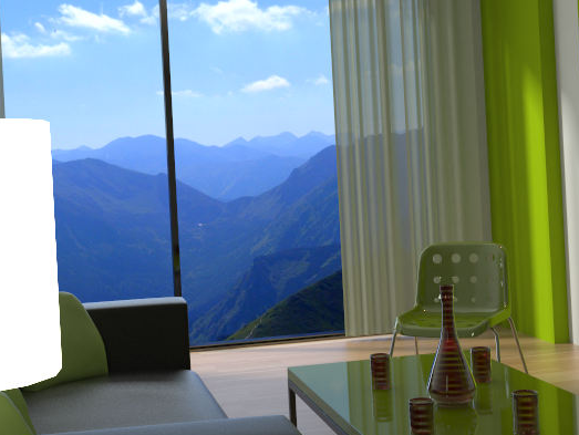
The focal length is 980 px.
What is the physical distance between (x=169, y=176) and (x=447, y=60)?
207 centimetres

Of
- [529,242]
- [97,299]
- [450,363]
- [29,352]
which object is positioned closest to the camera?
[29,352]

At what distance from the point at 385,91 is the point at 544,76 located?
1.09 meters

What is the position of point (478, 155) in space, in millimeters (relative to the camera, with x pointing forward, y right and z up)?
(6923, 1344, 441)

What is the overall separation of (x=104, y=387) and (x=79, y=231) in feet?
29.4

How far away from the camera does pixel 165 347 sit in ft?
13.7

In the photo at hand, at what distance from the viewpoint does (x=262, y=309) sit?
12.9m

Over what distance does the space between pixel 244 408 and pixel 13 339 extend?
3.50m

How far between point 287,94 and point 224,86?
83 cm

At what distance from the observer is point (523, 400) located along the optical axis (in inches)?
112

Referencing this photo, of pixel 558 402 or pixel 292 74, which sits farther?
pixel 292 74

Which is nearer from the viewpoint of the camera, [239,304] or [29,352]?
[29,352]

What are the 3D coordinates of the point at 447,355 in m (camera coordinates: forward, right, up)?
(3.24, 0.52, -0.45)

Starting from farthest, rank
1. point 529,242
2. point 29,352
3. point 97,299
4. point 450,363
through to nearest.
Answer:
point 97,299 > point 529,242 > point 450,363 > point 29,352

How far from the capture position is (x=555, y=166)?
19.9 ft

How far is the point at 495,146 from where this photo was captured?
680 centimetres

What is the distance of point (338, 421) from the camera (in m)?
3.26

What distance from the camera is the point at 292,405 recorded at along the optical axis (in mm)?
4057

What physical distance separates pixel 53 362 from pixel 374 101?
528 centimetres

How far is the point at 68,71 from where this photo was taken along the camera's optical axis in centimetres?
1230

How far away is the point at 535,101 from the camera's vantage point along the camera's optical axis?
6.15 meters

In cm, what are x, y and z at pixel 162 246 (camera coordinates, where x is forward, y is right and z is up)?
(1268, -163, -37)

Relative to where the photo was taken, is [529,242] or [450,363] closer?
[450,363]
